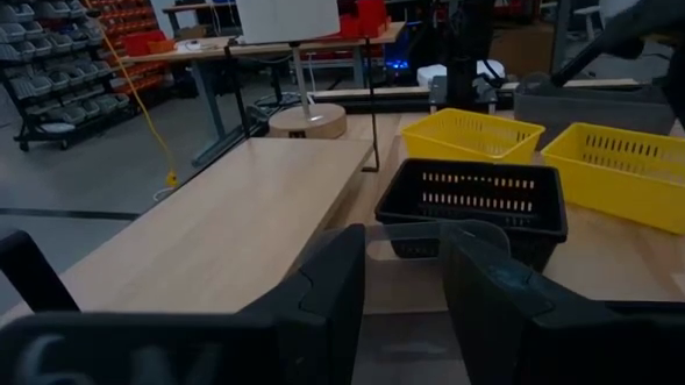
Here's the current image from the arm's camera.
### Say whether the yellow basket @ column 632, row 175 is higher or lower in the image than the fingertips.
Higher

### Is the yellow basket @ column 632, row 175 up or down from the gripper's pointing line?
down

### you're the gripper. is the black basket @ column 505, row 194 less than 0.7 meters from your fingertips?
Yes

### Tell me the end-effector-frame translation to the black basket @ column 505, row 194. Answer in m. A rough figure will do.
0.13 right / 0.10 down / 0.27 forward

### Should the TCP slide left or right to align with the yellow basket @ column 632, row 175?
right

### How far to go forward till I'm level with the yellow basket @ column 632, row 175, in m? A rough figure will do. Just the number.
0.25

